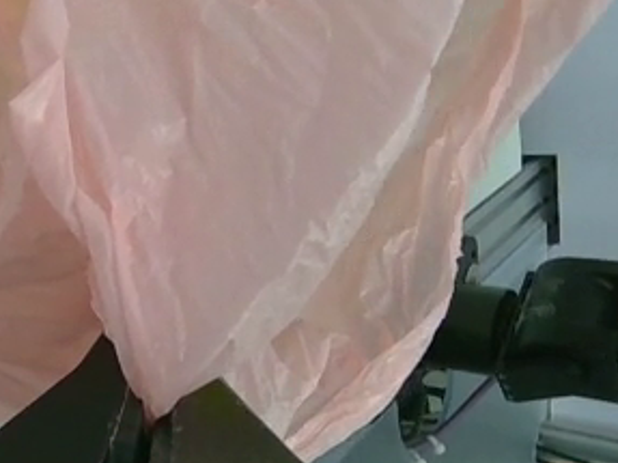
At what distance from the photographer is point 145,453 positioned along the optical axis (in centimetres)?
8.5

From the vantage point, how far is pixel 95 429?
3.39 inches

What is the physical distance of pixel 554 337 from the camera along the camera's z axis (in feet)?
1.785

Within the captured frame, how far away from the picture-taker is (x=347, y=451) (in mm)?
559

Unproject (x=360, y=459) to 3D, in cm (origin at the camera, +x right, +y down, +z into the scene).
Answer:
(3.3, 15.2, 57.5)

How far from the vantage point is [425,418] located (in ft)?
2.141

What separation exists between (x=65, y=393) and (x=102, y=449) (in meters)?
0.018

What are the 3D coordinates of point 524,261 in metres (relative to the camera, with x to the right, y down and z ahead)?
(0.199, 0.028, 0.830)

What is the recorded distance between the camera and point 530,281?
1.931ft

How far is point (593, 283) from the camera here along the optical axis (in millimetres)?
553

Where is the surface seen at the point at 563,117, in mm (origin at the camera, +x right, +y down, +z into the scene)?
(237, -108, 839)

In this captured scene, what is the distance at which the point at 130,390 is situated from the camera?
3.93 inches

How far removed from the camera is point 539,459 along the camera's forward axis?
918 millimetres
